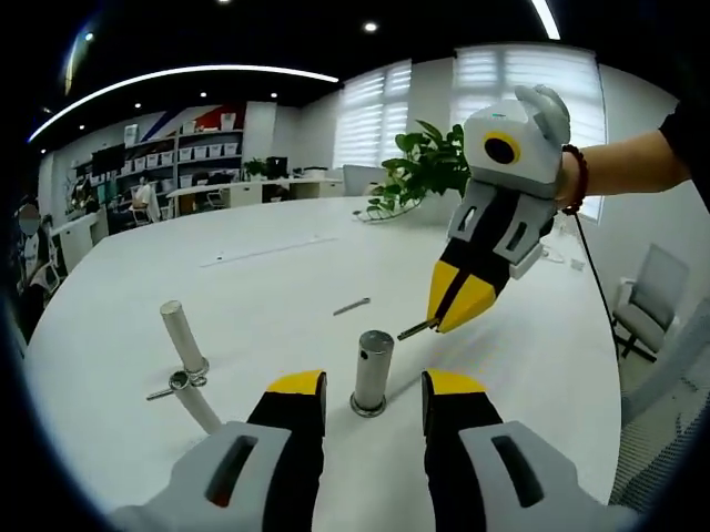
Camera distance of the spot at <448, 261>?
It's 16.7 cm away.
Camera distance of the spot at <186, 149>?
It's 309.0 cm away.
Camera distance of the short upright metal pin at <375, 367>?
It's 12.4 cm away.
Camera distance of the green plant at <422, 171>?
It's 67.0 cm away.
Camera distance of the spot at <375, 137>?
It's 323.6 cm away.
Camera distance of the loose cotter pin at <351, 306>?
It's 26.7 cm away.
